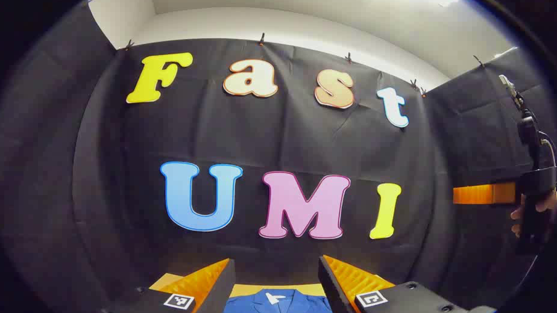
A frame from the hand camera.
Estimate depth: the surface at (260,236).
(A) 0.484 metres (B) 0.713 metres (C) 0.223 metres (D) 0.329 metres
(B) 0.713 metres
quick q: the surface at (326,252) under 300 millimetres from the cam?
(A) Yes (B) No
(B) No
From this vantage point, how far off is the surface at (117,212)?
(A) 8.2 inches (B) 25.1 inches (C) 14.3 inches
(B) 25.1 inches
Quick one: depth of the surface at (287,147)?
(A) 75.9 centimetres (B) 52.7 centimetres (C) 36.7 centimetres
(A) 75.9 centimetres
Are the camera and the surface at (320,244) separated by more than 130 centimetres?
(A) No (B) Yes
(A) No
